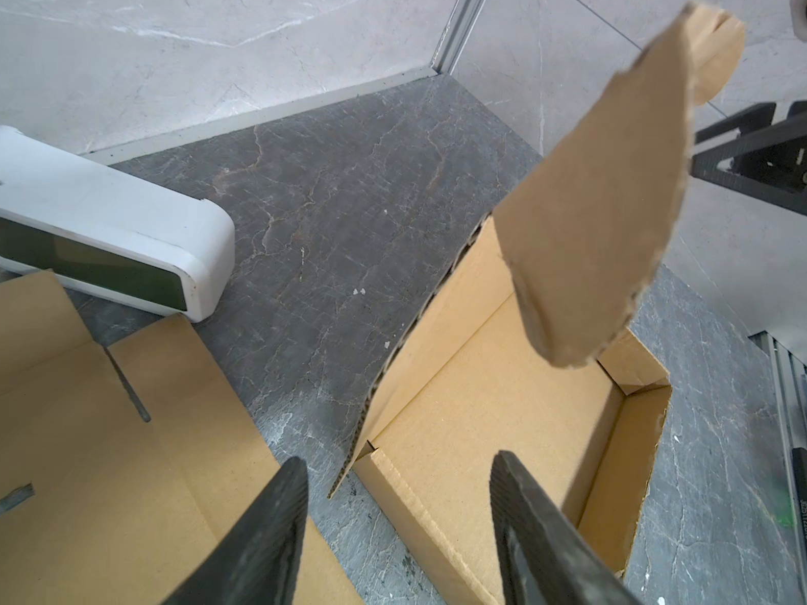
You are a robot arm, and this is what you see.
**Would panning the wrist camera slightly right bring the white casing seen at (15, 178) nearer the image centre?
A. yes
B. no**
B

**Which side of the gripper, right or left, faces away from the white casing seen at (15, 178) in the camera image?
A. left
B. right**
B

